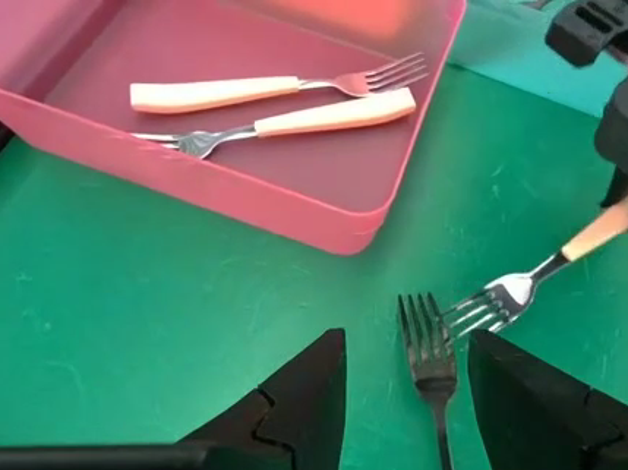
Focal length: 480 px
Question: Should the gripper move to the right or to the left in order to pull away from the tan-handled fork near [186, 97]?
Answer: right

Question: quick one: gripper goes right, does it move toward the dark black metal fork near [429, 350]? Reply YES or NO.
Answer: YES

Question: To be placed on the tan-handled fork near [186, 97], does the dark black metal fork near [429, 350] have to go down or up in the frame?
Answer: up

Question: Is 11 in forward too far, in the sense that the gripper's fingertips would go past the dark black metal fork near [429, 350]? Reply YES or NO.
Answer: YES

